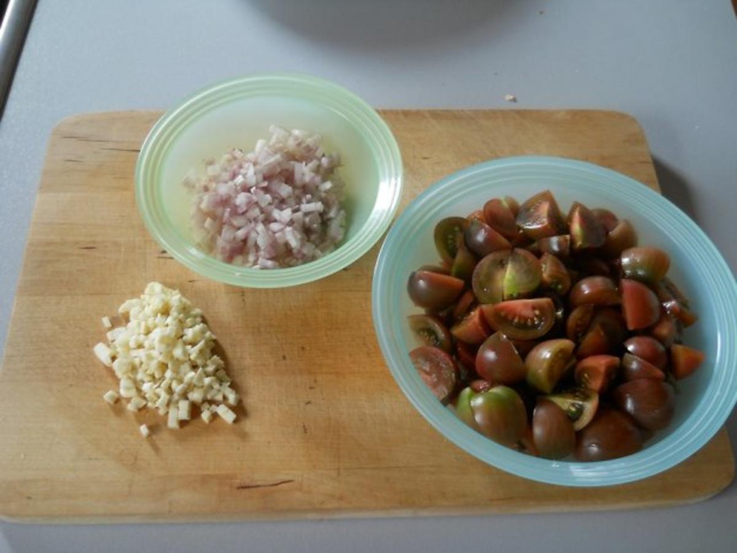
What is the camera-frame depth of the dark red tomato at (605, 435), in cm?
35.4
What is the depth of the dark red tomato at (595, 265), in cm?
40.0
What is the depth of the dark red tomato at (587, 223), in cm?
39.0
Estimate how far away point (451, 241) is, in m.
0.410
